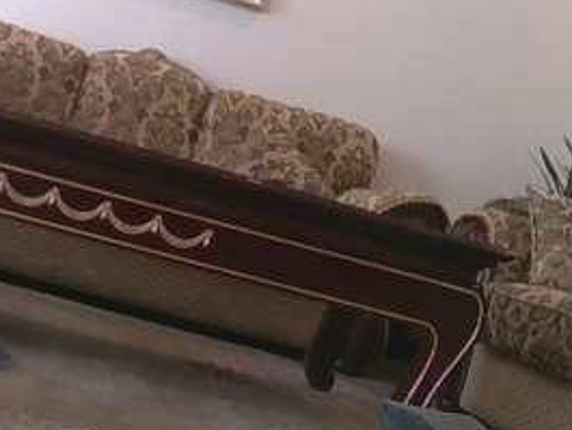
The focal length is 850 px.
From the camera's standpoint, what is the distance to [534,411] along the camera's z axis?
7.645ft

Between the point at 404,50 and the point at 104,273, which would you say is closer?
the point at 104,273

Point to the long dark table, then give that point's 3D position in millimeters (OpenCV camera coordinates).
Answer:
(109, 160), at (-355, -108, 1667)

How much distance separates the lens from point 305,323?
116.41 inches

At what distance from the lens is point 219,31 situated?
378.1 centimetres

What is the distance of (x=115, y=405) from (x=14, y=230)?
1.19 m

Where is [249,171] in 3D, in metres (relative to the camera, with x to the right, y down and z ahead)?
(-0.148, -0.165, 3.273)

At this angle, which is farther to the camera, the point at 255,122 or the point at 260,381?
the point at 255,122

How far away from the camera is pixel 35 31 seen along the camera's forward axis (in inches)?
141.95

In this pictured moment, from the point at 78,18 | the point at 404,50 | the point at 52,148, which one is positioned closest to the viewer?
the point at 52,148

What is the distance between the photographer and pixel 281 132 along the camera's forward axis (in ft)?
11.43

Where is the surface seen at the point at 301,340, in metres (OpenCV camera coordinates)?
(0.043, 0.431, 2.961)

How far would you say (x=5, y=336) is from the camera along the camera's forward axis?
194.1 cm

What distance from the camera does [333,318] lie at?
8.124 ft

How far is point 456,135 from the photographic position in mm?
4030

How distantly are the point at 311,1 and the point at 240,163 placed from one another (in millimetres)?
979

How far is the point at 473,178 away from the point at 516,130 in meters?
0.29

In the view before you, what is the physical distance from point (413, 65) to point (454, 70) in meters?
0.19
